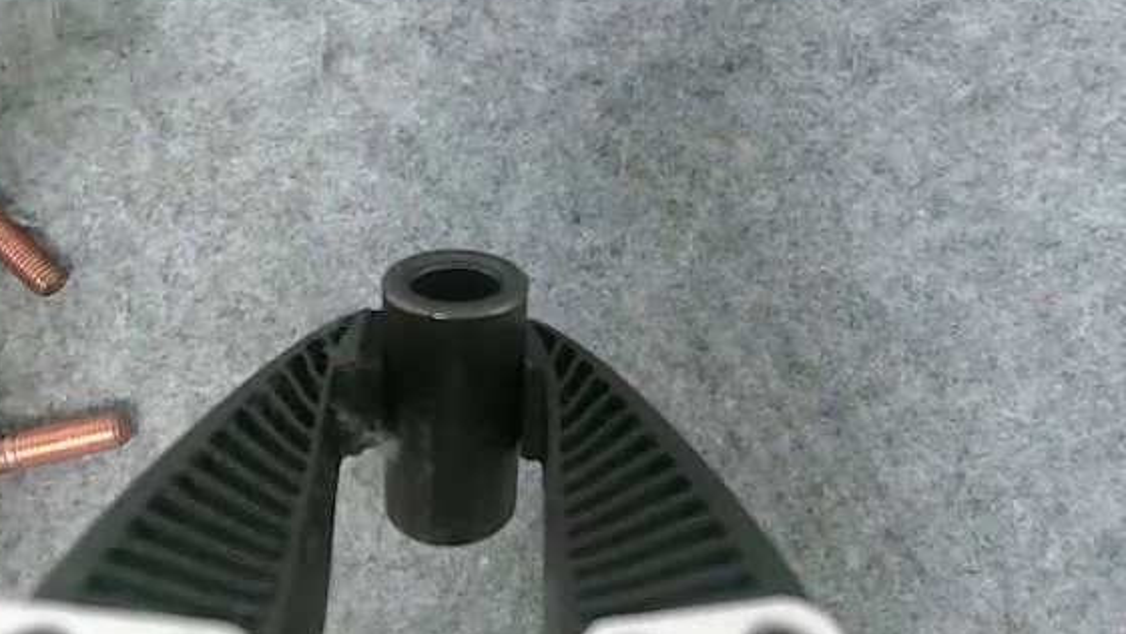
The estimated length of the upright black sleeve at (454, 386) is 4.2 cm.
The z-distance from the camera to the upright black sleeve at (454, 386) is 11.9 cm.
